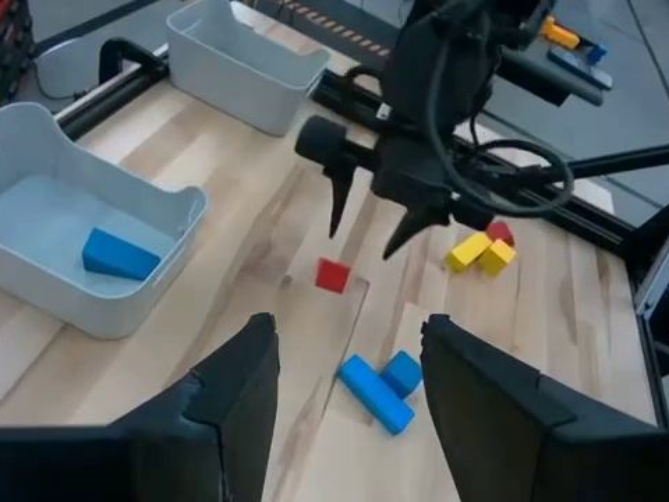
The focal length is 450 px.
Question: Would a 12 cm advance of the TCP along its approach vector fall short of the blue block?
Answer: yes

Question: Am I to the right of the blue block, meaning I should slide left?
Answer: yes

